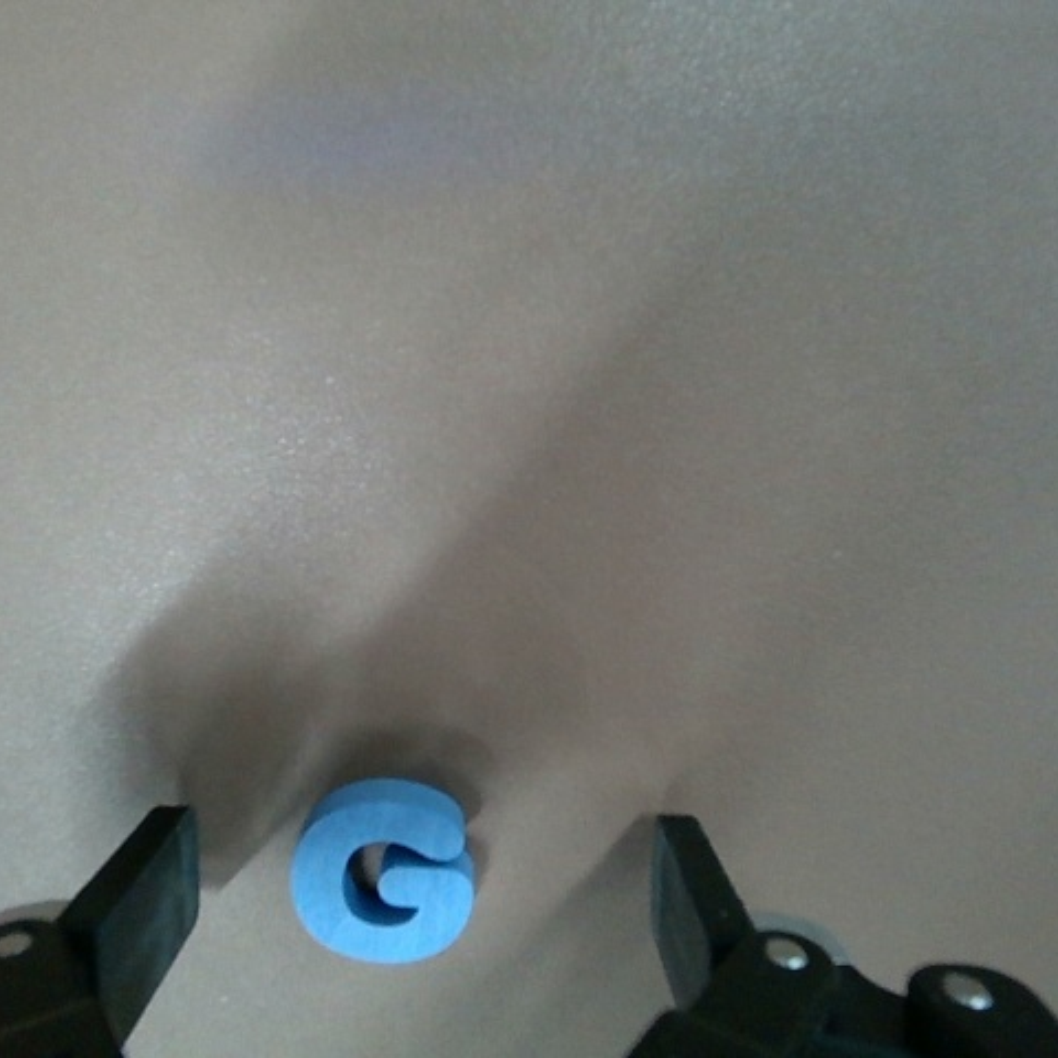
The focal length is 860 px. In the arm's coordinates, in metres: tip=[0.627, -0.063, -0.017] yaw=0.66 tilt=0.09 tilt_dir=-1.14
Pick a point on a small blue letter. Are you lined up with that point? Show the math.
Small blue letter: pixel (419, 913)
Spot straight below the gripper: (425, 861)
Error right in the image ≈ 0.001 m
Error up in the image ≈ 0.001 m
Image right, in the arm's axes = (cos(yaw), sin(yaw)) = (cos(0.66), sin(0.66)) = (0.790, 0.613)
Image up, in the arm's axes = (-sin(yaw), cos(yaw)) = (-0.613, 0.790)
Move = error right × image right + error up × image up = 0.001 × (0.790, 0.613) + 0.001 × (-0.613, 0.790) = (0.000, 0.001) m
New position = tip + move = (0.627, -0.063) + (0.000, 0.001) = (0.627, -0.062) m
Distance to move = √(0.000² + 0.001²) = 0.001 m
Lined up (within 0.02 m)? 0.001 < 0.02, so yes
